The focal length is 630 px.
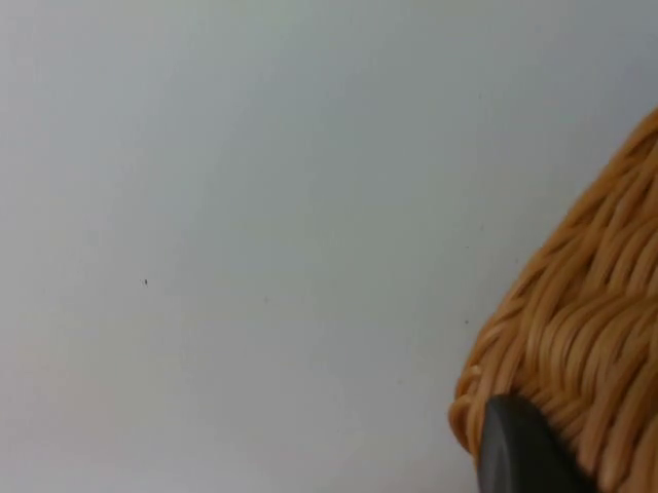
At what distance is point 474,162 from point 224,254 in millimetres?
100

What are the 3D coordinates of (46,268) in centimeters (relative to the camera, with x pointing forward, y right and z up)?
(16.7, -7.5, -0.3)

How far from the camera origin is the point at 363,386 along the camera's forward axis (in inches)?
7.99

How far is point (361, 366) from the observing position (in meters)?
0.20

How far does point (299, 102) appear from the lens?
20.3cm

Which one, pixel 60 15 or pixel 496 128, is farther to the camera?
pixel 496 128

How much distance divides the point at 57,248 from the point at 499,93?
163mm

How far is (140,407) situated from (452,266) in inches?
4.45

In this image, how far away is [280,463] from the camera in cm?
18.9

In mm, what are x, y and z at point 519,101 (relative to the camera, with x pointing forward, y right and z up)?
(241, 71, 60)

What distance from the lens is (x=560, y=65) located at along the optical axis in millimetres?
250

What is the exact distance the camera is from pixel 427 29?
0.23 metres

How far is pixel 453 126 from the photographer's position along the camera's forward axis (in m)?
0.23

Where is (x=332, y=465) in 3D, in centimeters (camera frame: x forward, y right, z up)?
(19.6, 0.0, -6.4)

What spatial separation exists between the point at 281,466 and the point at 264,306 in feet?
0.16

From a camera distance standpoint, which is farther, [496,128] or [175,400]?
[496,128]

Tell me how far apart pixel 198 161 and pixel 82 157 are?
1.25 inches

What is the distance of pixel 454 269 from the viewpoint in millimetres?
222

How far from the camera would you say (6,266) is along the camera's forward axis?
0.16 metres

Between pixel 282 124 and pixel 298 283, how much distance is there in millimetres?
51
